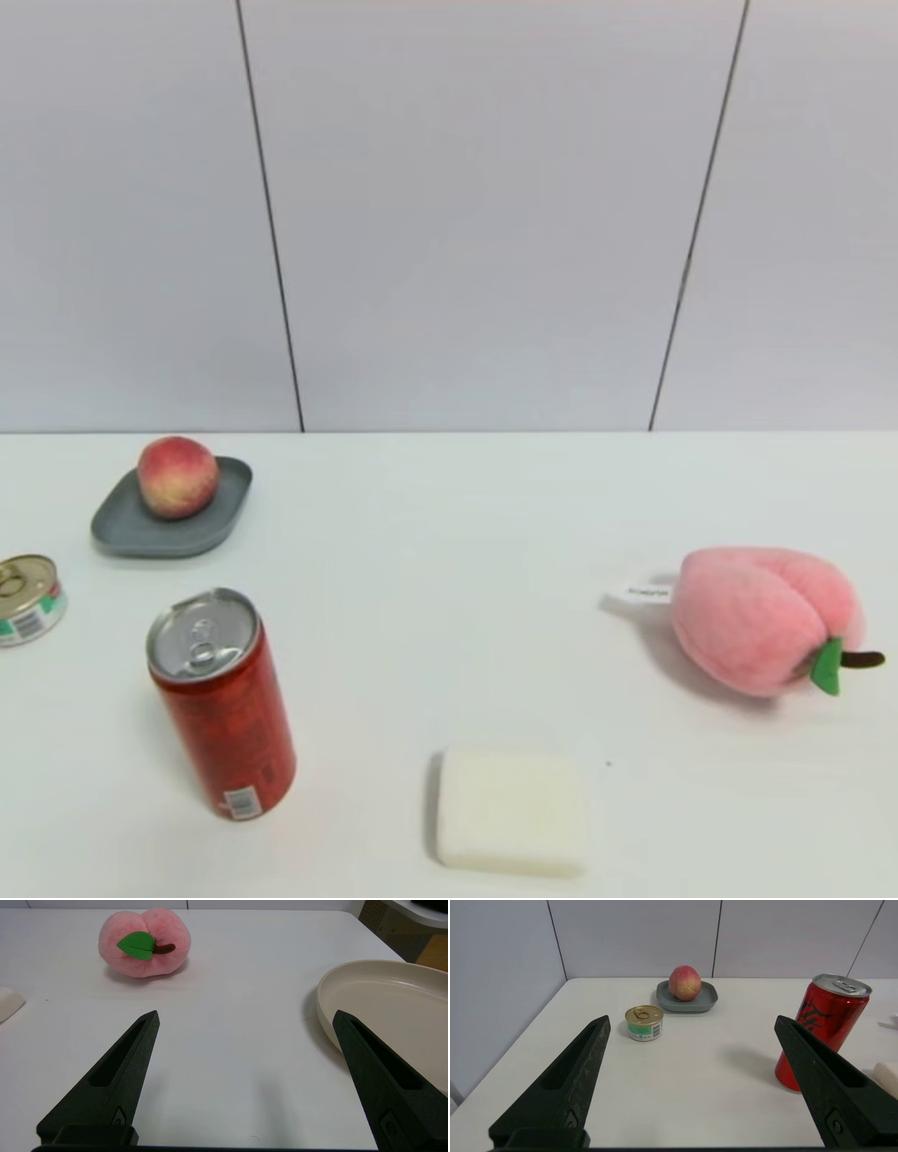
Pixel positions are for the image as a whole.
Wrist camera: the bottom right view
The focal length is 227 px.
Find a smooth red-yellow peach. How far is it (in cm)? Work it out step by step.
Position in the image: (685, 983)
Edge pixels: (671, 974), (699, 992)
Apparent size = sqrt((699 - 671)**2 + (992 - 974)**2) = 33 px
Actual size ~ 7.1 cm
Distance from the camera = focal length * actual size / apparent size = 227 * 7.1 / 33 = 48.8 cm
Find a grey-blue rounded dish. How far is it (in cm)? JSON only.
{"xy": [707, 1001], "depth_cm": 49.8}
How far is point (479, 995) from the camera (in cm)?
31.4
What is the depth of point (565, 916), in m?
0.53
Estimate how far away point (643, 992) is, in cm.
55.0
